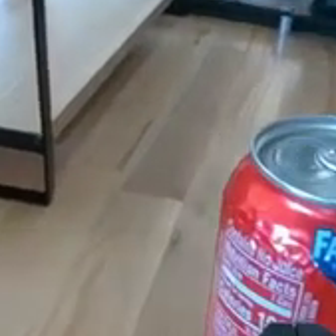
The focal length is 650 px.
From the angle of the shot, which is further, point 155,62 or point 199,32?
point 199,32

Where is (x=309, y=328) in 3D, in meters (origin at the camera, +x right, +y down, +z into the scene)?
(0.023, 0.026, 0.099)

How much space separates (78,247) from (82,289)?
0.112 ft

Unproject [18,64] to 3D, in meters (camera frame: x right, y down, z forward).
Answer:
(-0.094, -0.065, 0.435)

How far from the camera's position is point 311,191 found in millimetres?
163

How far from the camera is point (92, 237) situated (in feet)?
1.154

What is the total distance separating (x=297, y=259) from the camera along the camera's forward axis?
163mm

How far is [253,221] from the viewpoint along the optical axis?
170 mm

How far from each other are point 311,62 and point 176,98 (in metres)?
0.169

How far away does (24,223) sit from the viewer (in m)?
0.360

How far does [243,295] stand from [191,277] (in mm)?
151

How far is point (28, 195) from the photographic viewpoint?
378 mm

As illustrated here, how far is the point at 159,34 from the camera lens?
0.653m

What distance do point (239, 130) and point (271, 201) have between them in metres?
0.317

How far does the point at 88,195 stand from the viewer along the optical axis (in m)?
0.389
